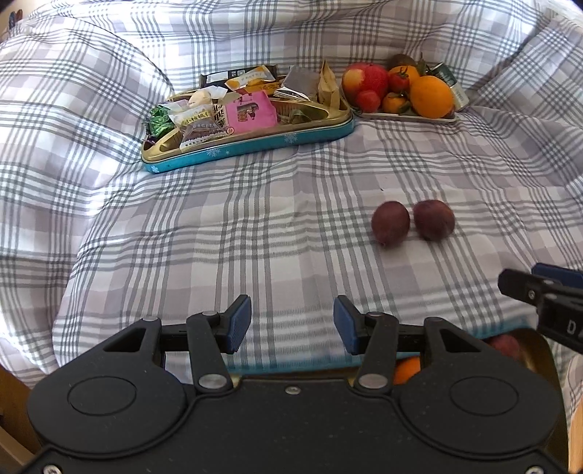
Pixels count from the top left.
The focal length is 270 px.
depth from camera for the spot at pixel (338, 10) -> 12.0 in.
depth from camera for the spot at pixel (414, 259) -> 8.8 in.
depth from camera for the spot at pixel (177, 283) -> 9.0 in.
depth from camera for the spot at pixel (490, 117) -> 13.9 in.
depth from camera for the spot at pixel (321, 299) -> 8.3 in.
